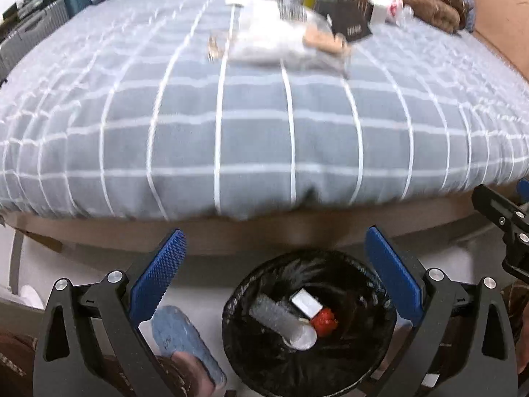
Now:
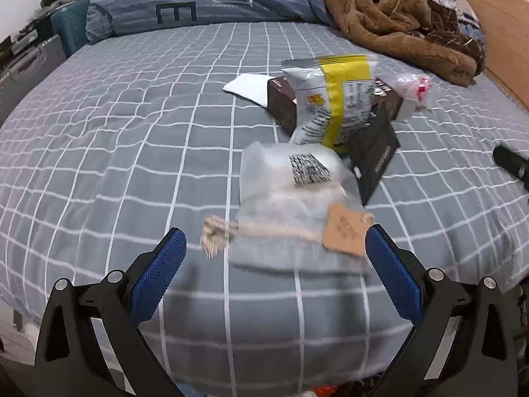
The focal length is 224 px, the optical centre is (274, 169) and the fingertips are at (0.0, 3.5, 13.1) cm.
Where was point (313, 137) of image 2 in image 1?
[294, 3]
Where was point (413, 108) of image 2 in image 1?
[385, 16]
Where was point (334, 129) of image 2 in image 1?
out of view
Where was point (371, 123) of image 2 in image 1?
[341, 3]
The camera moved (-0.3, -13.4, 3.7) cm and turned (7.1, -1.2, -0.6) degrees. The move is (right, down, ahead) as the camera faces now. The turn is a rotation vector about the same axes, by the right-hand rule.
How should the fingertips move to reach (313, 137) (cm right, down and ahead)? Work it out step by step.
Match in image 1: (294, 3)
Lens distortion: too large to triangulate
Depth by eye ~ 18.6 cm
Right of the camera = (x - centre x) * depth / focal length = (313 - 274) * 18.6 / 224 = 3.2 cm
Down from the camera = (y - centre y) * depth / focal length = (137 - 169) * 18.6 / 224 = -2.7 cm
From the fingertips = (right, down, depth) - fingertips = (3.2, -2.7, 18.6) - (0.0, 3.5, 13.1) = (3.2, -6.2, 5.5) cm
If I closed now, would that point be between the fingertips? no
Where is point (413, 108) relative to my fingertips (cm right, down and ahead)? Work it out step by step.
Match in image 1: (385, 16)
Lens distortion: too large to triangulate
Depth by eye ~ 26.5 cm
Right of the camera ~ 19.7 cm
Down from the camera ~ -8.6 cm
From the fingertips = (right, down, depth) - fingertips = (19.7, -8.6, 26.5) - (0.0, 3.5, 13.1) = (19.7, -12.1, 13.4) cm
If I closed now, would that point be between the fingertips? no
